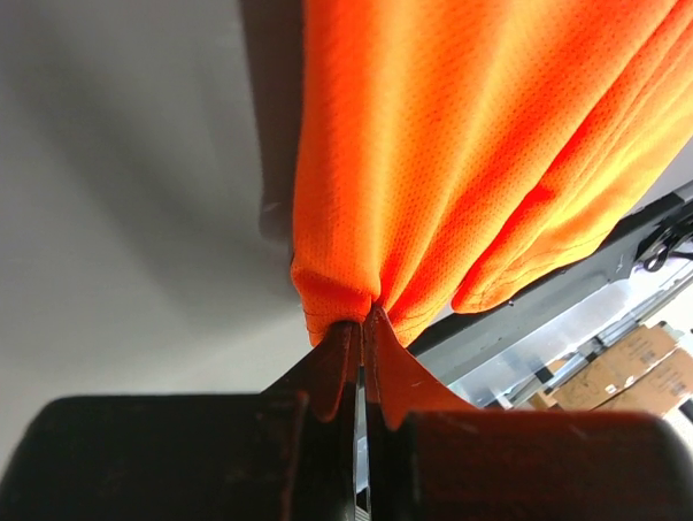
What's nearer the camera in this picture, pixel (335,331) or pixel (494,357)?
Pixel (335,331) is closest.
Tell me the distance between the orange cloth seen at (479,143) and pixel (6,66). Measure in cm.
Best guess: 10.4 centimetres.
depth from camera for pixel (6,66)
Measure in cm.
I'd estimate 5.7 centimetres.
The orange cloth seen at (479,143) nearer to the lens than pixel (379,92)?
No.
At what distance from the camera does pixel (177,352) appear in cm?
Depth: 13.0 centimetres.
